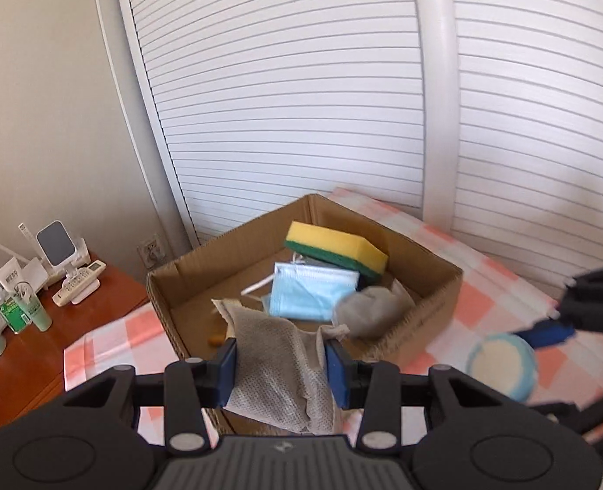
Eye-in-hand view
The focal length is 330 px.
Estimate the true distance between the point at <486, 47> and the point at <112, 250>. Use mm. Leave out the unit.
1005
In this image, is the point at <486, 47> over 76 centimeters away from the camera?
No.
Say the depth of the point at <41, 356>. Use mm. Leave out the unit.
420
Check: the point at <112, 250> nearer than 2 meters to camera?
Yes.
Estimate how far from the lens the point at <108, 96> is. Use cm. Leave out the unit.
72.4
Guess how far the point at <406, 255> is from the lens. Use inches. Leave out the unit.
13.6
